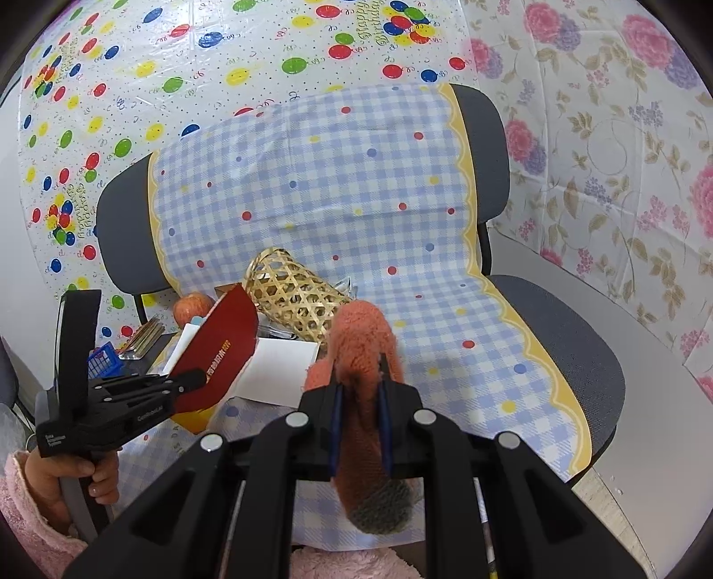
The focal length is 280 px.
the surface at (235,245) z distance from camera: 41.8cm
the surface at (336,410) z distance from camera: 8.4cm
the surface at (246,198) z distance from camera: 39.0cm
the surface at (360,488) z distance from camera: 8.6cm
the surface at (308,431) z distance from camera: 7.2cm
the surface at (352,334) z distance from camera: 11.8cm
